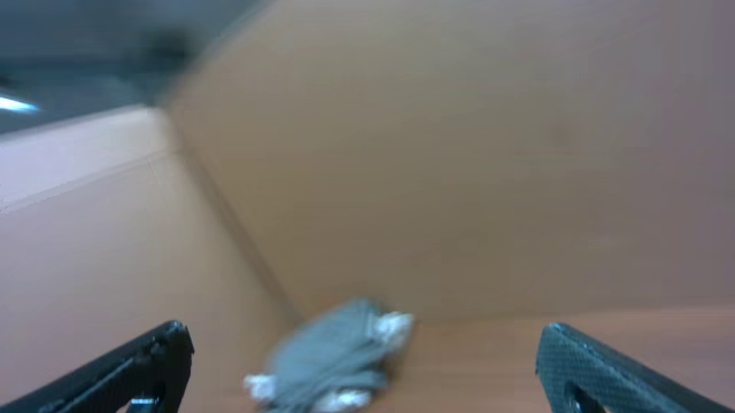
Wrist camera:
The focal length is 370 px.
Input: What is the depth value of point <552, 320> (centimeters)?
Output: 66 cm
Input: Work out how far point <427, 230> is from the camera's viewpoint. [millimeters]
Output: 738 mm
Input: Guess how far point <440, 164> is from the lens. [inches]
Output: 26 in
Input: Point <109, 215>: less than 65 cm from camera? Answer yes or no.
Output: no
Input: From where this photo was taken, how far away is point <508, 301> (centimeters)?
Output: 71 cm
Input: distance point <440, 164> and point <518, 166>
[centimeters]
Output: 13 cm
